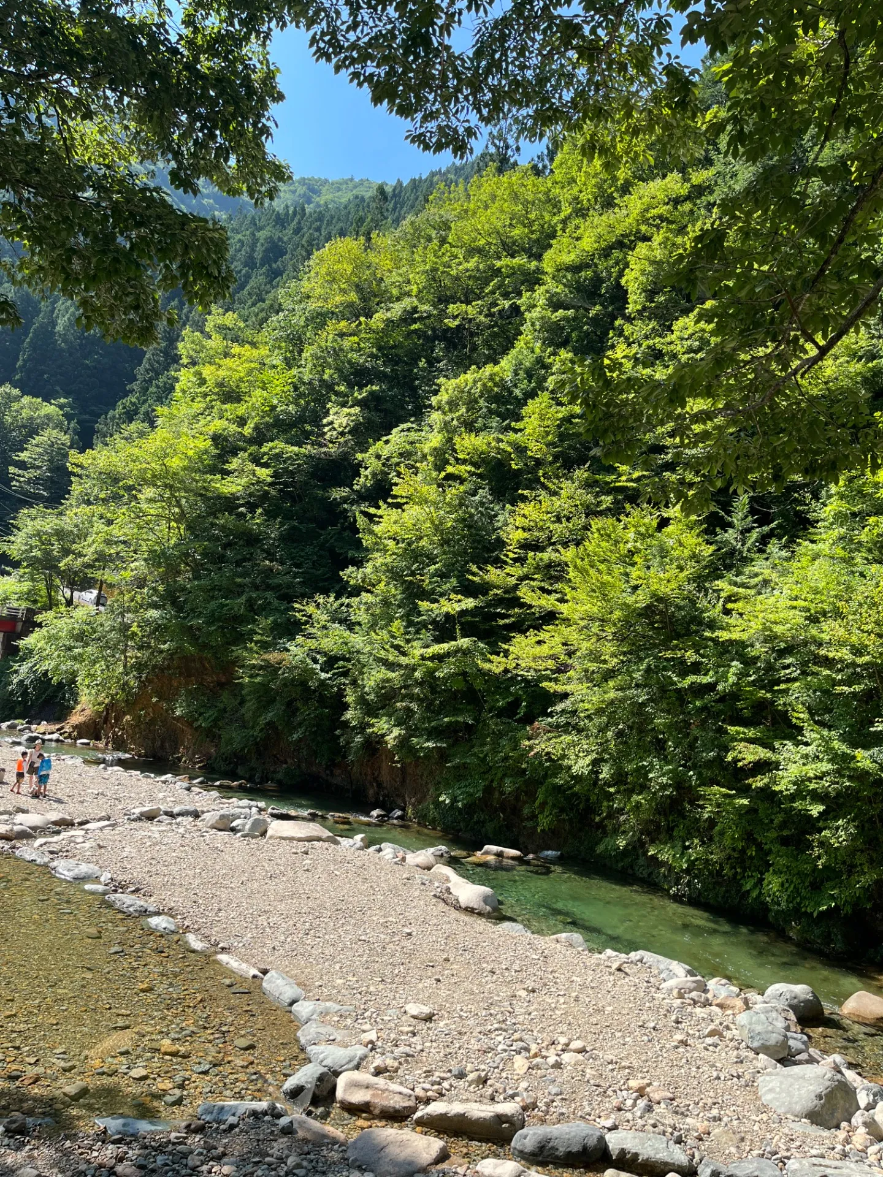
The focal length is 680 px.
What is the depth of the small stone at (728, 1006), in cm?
712.1
